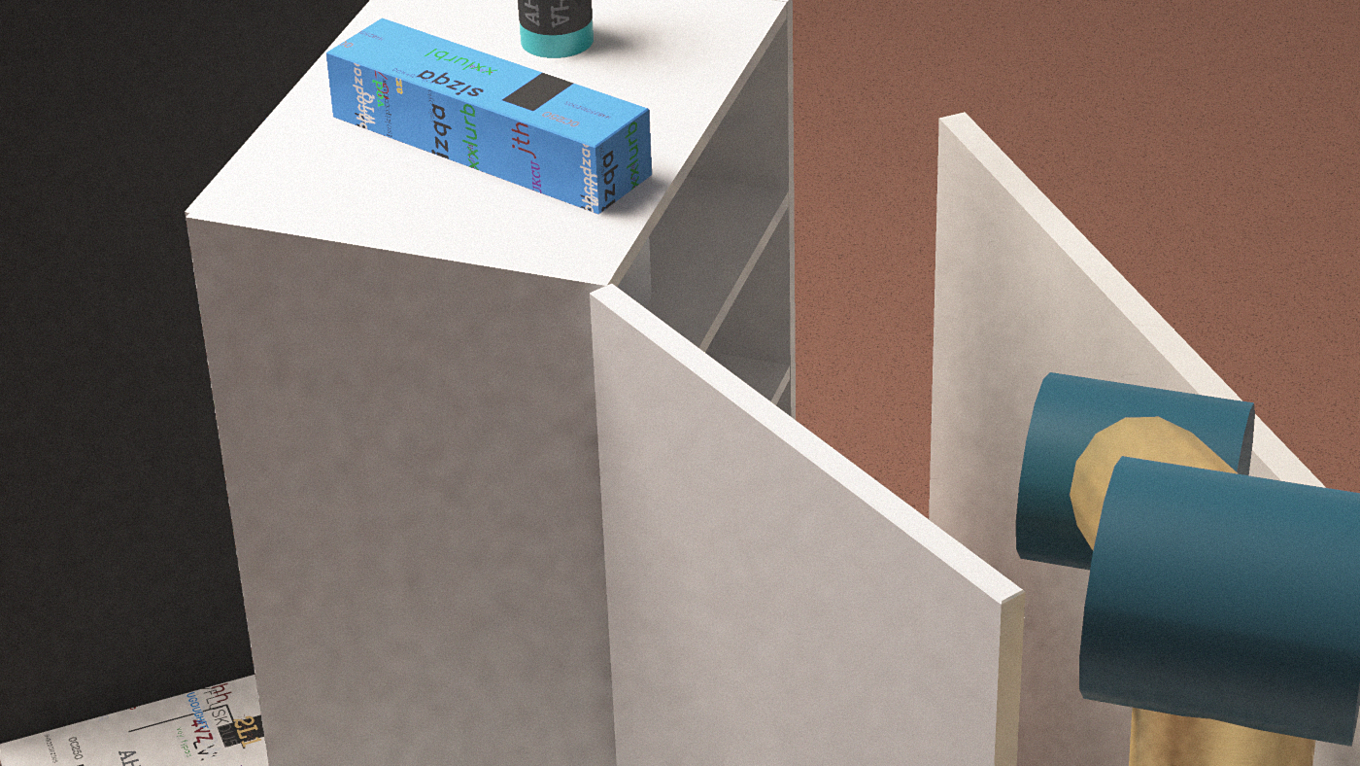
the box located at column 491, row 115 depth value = 1.5 m.
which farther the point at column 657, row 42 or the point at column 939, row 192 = The point at column 939, row 192.
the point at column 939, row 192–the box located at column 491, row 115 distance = 0.6 m.
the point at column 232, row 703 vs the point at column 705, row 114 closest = The point at column 705, row 114.
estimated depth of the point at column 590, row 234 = 1.5 m.
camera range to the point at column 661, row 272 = 1.7 m.
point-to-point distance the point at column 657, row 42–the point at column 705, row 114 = 0.1 m.
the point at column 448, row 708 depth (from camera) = 1.7 m.
